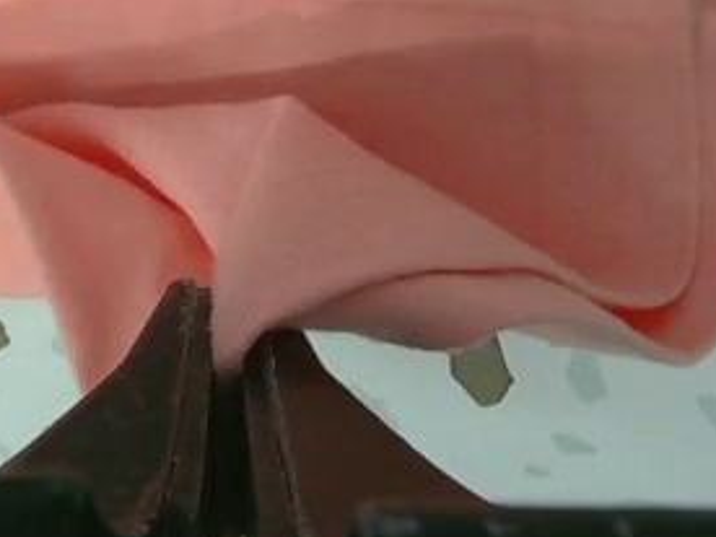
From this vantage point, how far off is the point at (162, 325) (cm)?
~12.0 centimetres
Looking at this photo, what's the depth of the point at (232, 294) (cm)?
~12.8 centimetres
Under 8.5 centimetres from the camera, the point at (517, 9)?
No
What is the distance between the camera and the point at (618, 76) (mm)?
~166 millimetres
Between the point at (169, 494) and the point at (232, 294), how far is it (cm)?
~5.7 centimetres
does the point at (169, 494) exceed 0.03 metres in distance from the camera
Yes
